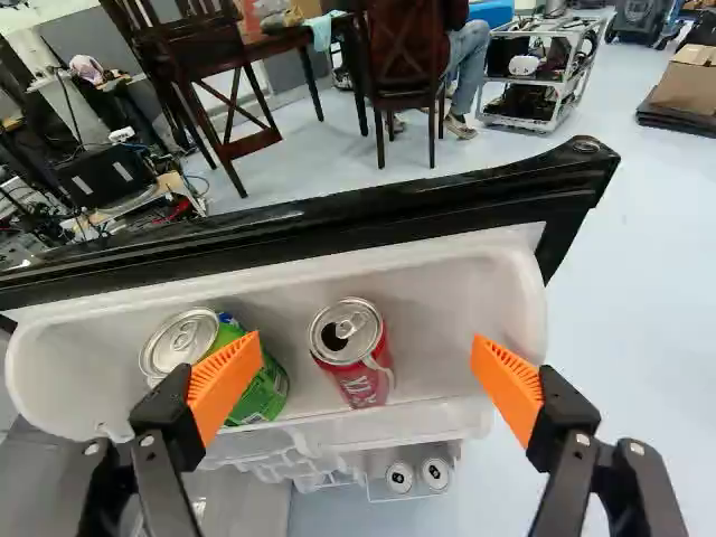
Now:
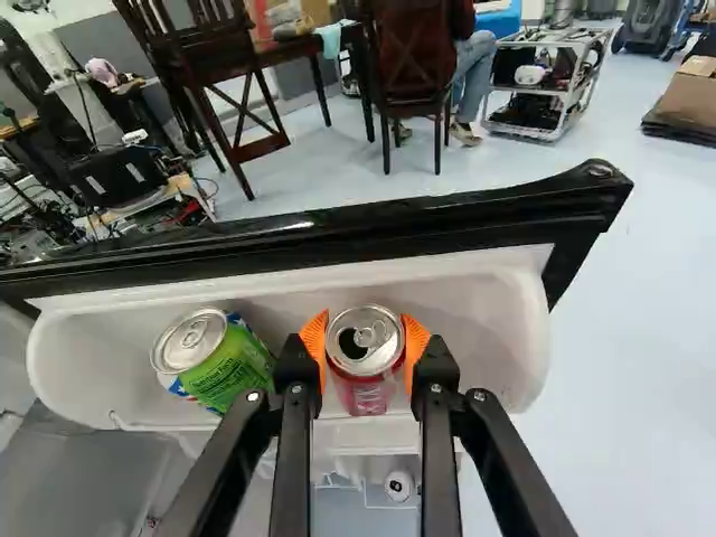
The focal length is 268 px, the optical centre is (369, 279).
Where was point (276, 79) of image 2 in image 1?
[266, 73]
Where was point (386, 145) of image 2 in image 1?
[380, 139]
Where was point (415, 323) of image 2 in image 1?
moved
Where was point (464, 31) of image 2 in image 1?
[457, 21]
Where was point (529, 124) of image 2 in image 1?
[524, 115]
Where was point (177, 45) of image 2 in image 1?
[163, 39]
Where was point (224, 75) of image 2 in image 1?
[212, 70]
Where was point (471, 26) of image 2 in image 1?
[464, 15]
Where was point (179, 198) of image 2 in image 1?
[169, 197]
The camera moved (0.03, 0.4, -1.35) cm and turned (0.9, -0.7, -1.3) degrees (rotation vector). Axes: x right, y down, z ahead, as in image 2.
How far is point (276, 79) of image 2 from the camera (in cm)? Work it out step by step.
In image 1: (266, 73)
Lens distortion: small
With the camera's turn undone = (266, 73) rotated by (-0.9, 0.7, 1.3) degrees = (275, 78)
Disparity in x = 275 - 276 = -1 px, too small to triangulate
Depth by eye ≈ 295.9 cm
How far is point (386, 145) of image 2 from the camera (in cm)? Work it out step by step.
In image 1: (380, 139)
Lens distortion: small
With the camera's turn undone = (380, 139) rotated by (-0.9, 0.7, 1.3) degrees = (386, 145)
Disparity in x = 386 - 386 = 0 px, too small to triangulate
Depth by eye ≈ 174.2 cm
